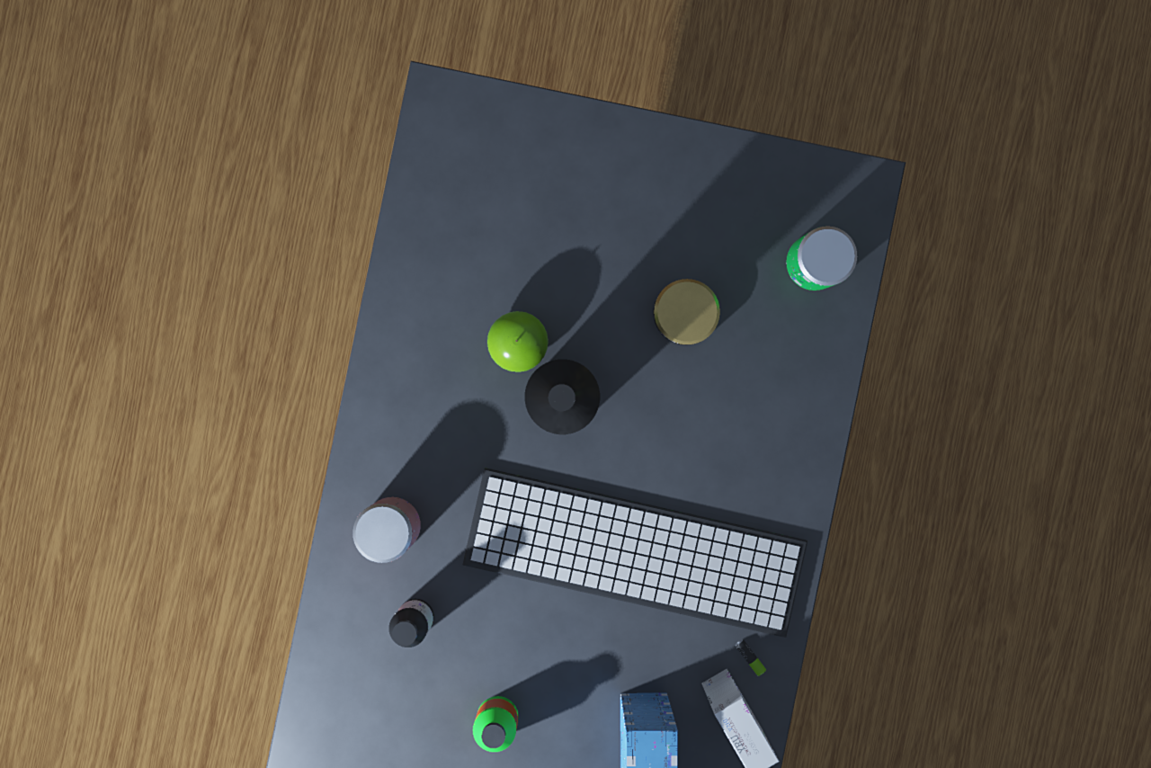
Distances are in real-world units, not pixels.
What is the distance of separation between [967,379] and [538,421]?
1340 mm

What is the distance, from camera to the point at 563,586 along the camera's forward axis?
1.986m

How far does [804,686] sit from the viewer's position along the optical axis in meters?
2.850

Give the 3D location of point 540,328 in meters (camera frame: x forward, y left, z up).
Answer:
(1.943, 0.044, 0.071)

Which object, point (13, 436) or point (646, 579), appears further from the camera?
point (13, 436)

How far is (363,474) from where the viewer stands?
78.69 inches

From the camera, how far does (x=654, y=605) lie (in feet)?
6.514

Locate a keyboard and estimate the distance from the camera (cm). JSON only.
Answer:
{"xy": [635, 552], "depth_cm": 198.5}

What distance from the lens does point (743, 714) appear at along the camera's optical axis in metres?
1.813

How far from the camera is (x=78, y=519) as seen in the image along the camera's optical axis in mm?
2849

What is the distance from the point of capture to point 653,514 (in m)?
1.982

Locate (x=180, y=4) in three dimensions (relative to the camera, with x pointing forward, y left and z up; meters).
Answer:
(2.845, 0.740, 0.710)

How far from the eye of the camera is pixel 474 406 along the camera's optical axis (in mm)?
1998

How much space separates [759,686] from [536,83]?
131.9 centimetres

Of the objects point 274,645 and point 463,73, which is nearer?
point 463,73

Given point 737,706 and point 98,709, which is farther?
point 98,709

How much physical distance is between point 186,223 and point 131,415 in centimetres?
37.5

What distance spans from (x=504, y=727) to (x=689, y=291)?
1.970 ft
